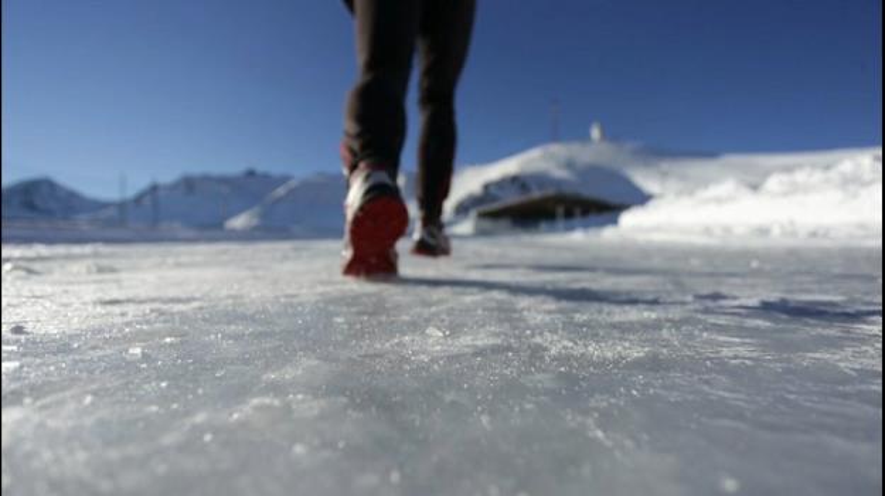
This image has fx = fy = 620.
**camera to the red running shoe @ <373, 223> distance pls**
1.34m

